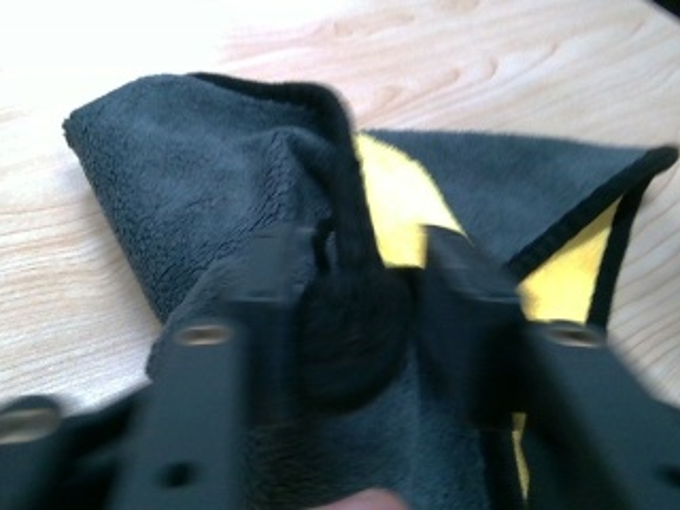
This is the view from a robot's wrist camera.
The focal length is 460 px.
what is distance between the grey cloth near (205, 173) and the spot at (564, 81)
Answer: 251 mm
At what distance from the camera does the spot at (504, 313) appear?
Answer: 78 mm
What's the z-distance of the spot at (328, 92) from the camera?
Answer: 185 mm
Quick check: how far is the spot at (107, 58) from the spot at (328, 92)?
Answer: 122 mm
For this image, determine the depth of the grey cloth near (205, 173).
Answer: 162 mm
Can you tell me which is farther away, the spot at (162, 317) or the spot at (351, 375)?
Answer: the spot at (162, 317)
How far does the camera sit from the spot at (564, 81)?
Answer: 302 mm
